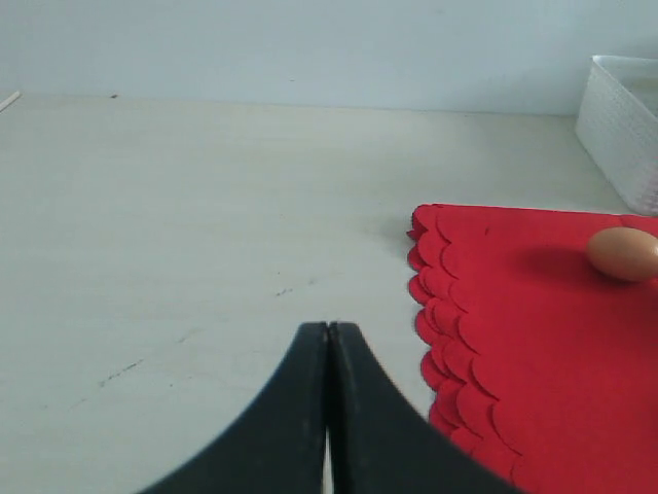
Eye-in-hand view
(1) which one is more distant the spot at (633, 180) or the spot at (62, 79)
Solution: spot at (62, 79)
(2) I'm trying to figure out if the spot at (291, 468) or the spot at (582, 321) is closer to the camera. Which?
Solution: spot at (291, 468)
(3) Which has the lower depth value, the spot at (645, 155) or the spot at (124, 300)?
Solution: spot at (124, 300)
(4) What depth does the camera see the spot at (549, 107) at in inches? Digits only.
Solution: 26.3
